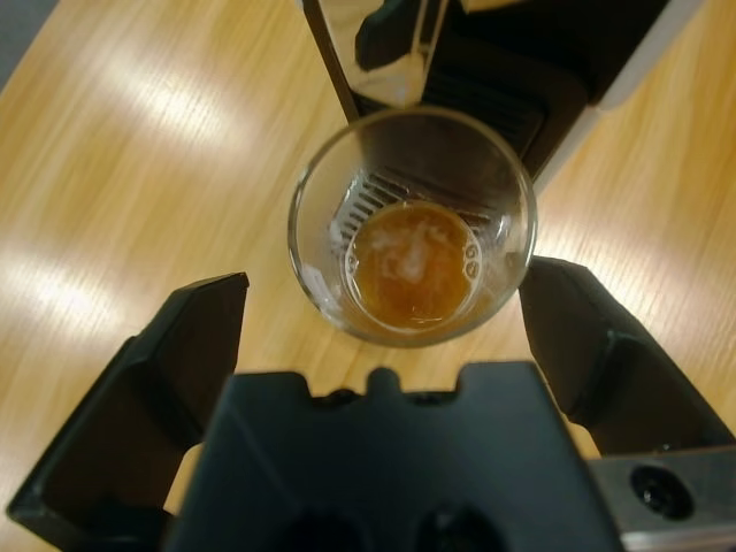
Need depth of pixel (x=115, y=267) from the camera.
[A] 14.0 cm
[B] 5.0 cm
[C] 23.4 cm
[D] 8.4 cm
C
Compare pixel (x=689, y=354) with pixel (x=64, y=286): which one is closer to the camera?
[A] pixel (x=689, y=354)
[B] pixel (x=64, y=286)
A
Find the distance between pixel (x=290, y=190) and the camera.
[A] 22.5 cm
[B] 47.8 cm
A
